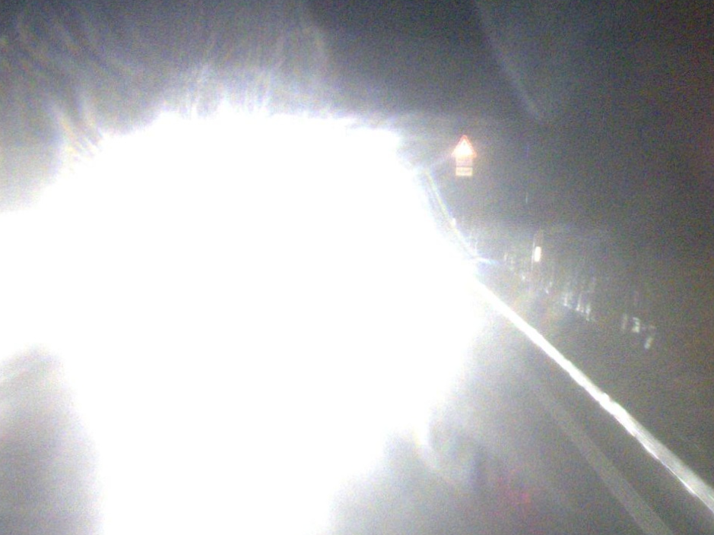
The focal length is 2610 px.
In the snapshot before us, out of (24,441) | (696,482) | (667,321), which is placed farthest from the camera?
(667,321)

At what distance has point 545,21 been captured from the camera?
17062 mm

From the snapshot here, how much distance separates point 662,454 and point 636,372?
17.7 ft

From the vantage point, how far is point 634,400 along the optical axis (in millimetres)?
18224

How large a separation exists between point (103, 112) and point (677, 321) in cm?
4710

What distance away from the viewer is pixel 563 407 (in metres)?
18.4

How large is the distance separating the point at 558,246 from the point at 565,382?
1454 cm

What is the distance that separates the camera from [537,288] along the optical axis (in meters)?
34.3

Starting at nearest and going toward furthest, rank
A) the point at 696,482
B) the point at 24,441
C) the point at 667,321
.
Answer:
the point at 696,482, the point at 24,441, the point at 667,321

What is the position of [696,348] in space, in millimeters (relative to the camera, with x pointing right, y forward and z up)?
(2741, 21003, -648)

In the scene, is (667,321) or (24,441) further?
(667,321)

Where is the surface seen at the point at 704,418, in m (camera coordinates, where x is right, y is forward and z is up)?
(2.21, 16.53, -0.95)

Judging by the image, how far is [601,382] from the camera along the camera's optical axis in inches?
795

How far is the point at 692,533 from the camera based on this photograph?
11.5 meters

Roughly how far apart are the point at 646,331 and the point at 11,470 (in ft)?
34.2

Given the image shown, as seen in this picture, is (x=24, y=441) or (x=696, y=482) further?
(x=24, y=441)

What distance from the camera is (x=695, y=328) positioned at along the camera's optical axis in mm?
21365

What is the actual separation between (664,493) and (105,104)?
55.6 meters

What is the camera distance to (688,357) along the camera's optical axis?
2058 cm

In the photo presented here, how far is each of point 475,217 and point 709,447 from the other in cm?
5691

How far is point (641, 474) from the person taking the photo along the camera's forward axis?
1396 centimetres

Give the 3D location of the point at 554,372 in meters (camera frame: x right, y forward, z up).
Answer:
(1.62, 21.37, -0.86)
